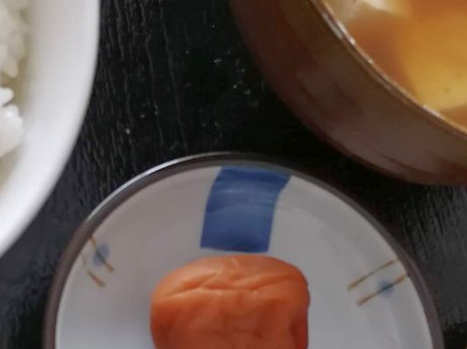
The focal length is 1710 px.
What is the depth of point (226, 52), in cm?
37.1
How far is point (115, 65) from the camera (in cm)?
36.7
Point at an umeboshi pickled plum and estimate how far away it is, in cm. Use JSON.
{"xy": [230, 322], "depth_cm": 34.8}
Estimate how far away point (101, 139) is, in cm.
36.7
